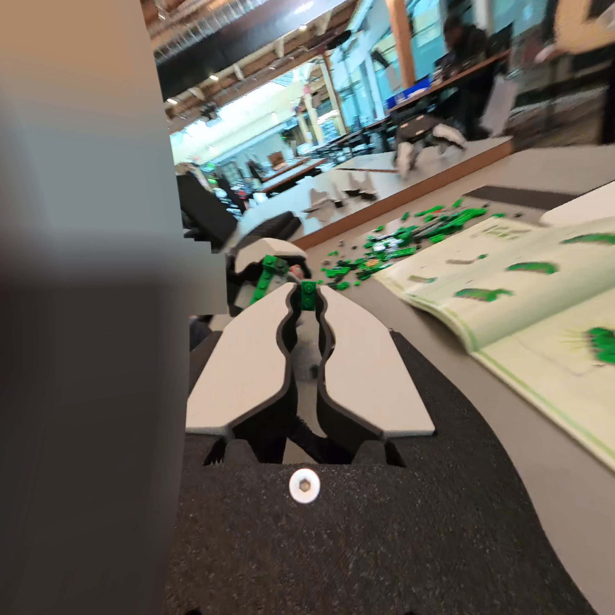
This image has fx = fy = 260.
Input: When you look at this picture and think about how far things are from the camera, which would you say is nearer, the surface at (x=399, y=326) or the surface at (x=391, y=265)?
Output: the surface at (x=399, y=326)
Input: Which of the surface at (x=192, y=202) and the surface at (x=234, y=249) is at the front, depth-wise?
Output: the surface at (x=234, y=249)
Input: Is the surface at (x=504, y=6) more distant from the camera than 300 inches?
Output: no
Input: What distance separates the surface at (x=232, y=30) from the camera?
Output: 146.4 inches
